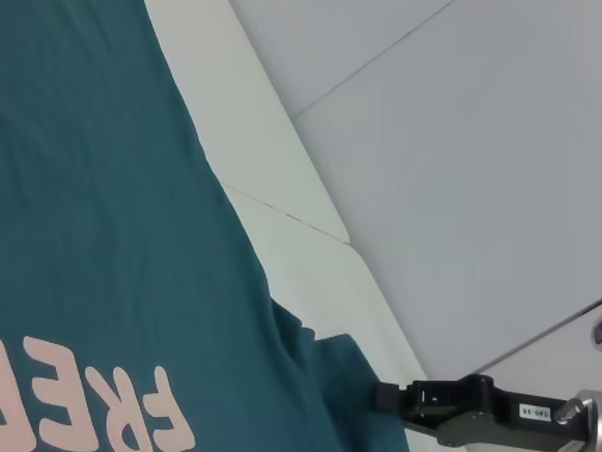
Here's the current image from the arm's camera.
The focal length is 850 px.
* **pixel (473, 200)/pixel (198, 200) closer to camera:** pixel (198, 200)
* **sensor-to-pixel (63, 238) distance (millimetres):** 439
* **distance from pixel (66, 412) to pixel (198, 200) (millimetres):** 279
